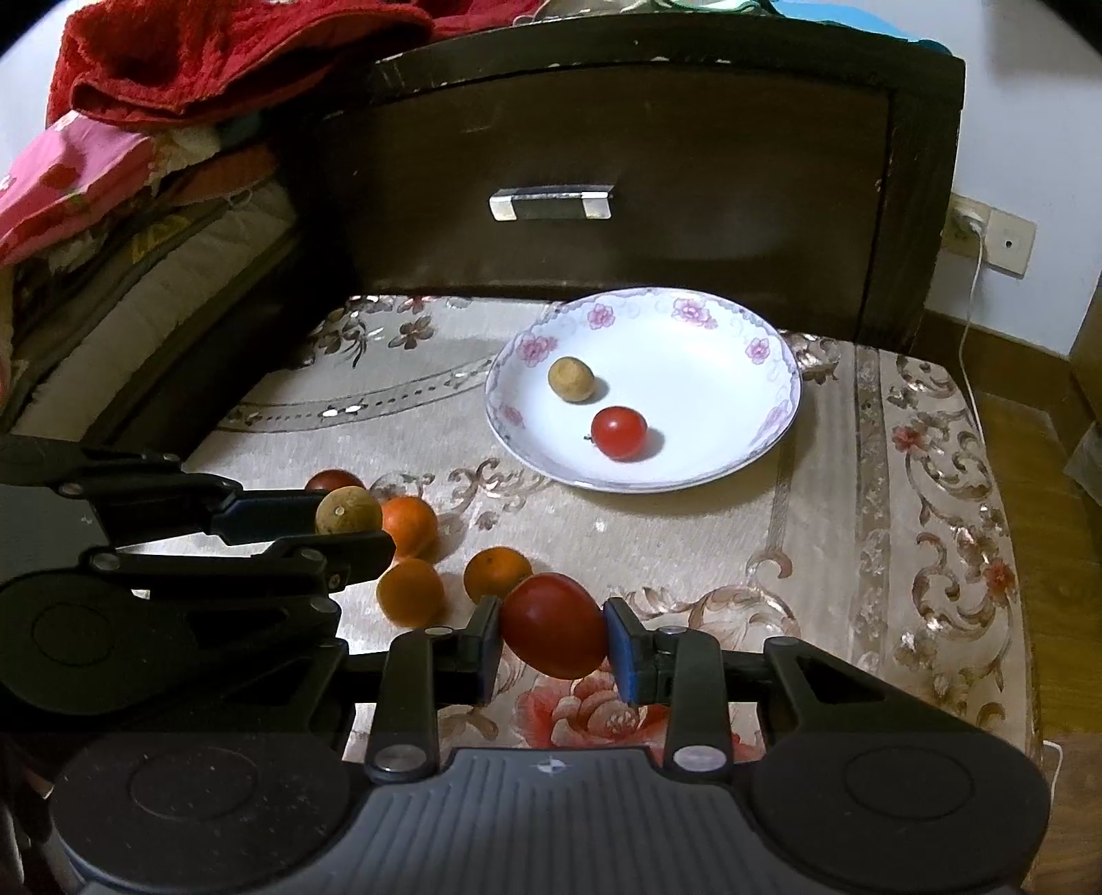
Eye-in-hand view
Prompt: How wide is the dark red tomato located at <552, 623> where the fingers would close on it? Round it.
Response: approx. 3 cm

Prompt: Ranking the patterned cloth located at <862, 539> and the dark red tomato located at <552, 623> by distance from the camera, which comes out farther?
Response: the patterned cloth

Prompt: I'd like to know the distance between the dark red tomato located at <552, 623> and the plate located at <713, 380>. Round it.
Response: approx. 22 cm

